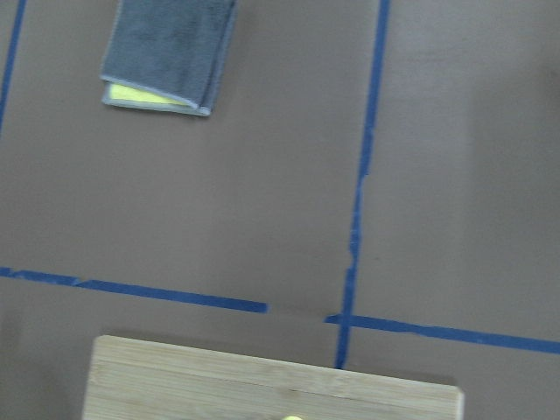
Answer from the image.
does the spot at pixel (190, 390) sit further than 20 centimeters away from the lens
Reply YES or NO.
YES
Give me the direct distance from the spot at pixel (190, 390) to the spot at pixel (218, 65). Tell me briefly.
roughly 31.1 centimeters
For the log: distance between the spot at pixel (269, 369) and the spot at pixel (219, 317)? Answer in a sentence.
That's roughly 6.8 centimeters.
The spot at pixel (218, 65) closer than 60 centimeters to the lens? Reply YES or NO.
YES
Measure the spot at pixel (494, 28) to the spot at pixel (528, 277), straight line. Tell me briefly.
roughly 23.0 centimeters
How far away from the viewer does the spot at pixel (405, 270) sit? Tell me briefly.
Somewhere near 36.3 centimeters.
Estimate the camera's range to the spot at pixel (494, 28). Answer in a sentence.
The depth is 37.5 centimeters.
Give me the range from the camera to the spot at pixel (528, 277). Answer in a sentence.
I'd estimate 34.7 centimeters.
